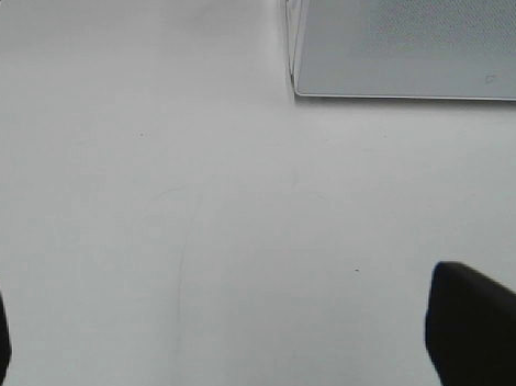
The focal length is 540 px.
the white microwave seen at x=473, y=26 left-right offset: Right by 22.1 cm
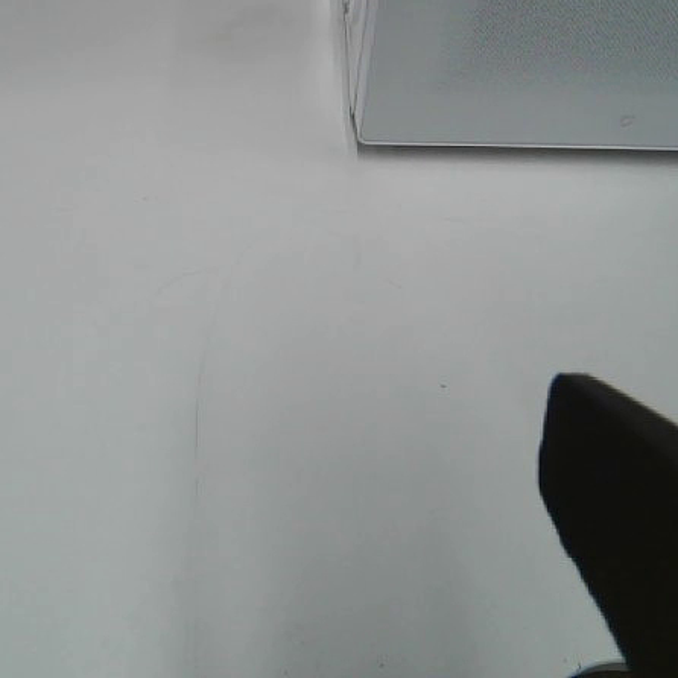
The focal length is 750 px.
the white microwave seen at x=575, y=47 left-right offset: Right by 20.8 cm
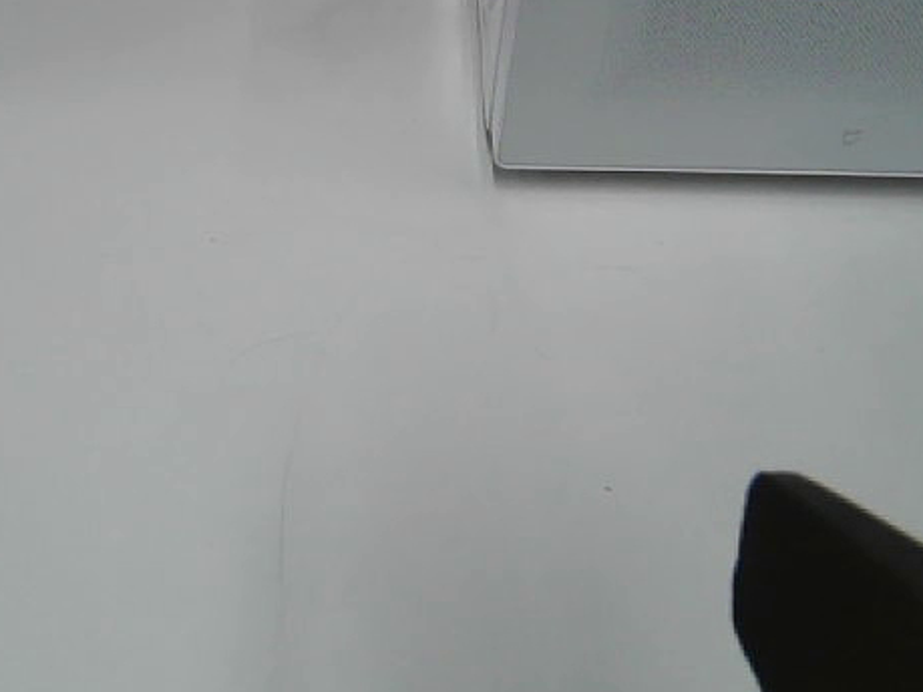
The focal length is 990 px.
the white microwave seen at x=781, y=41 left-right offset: Right by 20.8 cm
